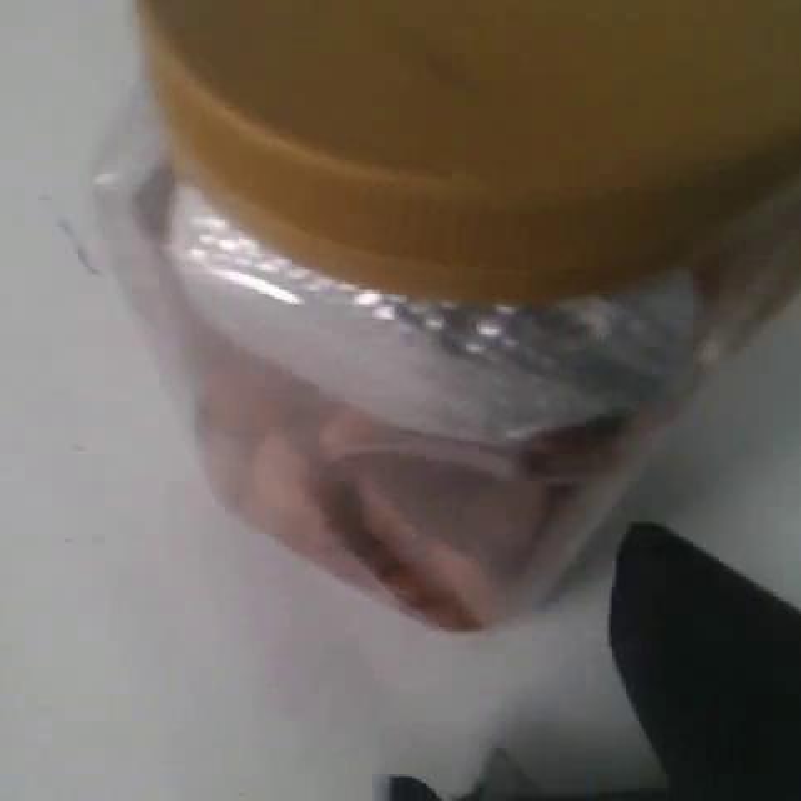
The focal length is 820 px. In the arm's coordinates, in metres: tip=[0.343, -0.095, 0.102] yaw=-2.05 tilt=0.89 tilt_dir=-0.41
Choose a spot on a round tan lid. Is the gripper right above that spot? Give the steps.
Round tan lid: pixel (461, 151)
Where the gripper would land: (324, 686)
Offset right in the image: about 0.018 m
Offset up in the image: about 0.021 m
Image right, in the arm's axes = (cos(yaw), sin(yaw)) = (cos(-2.05), sin(-2.05)) = (-0.461, -0.887)
Image up, in the arm's axes = (-sin(yaw), cos(yaw)) = (0.887, -0.461)
Move = offset right * image right + offset up * image up = 0.018 * (-0.461, -0.887) + 0.021 * (0.887, -0.461) = (0.010, -0.026) m
New position = tip + move = (0.343, -0.095) + (0.010, -0.026) = (0.353, -0.121) m
Length of the move = sqrt(0.010^2 + (-0.026)^2) = 0.028 m
Lined up (within 0.02 m)? 0.028 >= 0.02, so no
